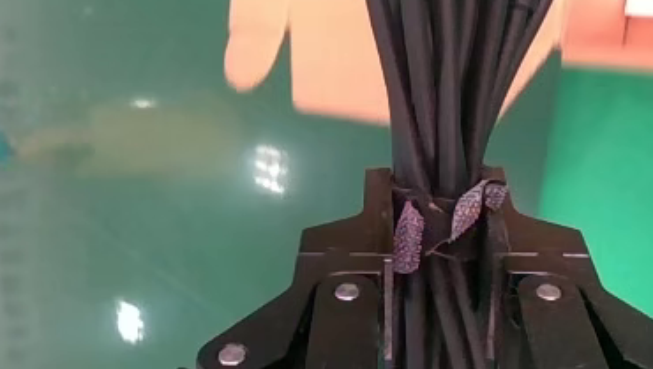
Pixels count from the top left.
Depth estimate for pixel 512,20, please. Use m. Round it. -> 0.14 metres
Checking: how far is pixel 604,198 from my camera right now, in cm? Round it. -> 35 centimetres
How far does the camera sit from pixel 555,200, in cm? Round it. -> 37 centimetres
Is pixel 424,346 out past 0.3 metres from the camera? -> No
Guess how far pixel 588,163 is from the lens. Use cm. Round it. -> 35 centimetres
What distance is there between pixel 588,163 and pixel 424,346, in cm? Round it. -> 23 centimetres
